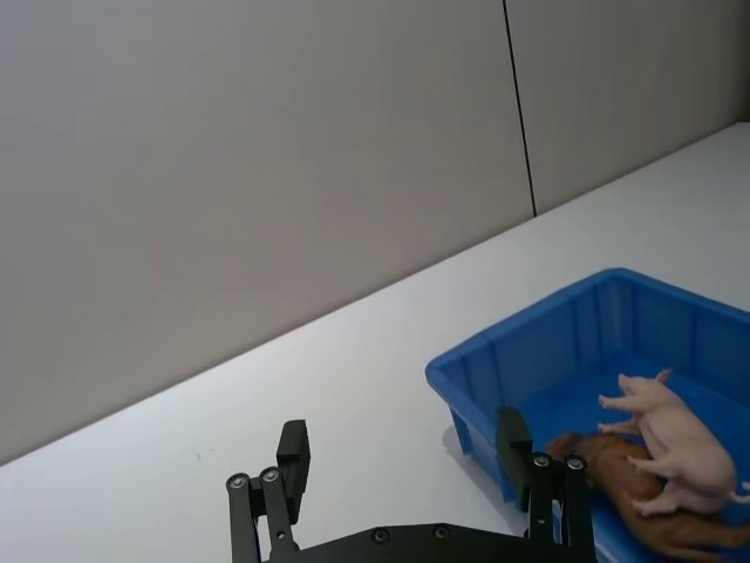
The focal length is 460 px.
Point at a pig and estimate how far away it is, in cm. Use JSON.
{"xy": [688, 456], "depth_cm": 21.5}
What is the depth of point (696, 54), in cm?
67.1
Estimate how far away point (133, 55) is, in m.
0.408
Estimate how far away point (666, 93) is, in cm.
67.4
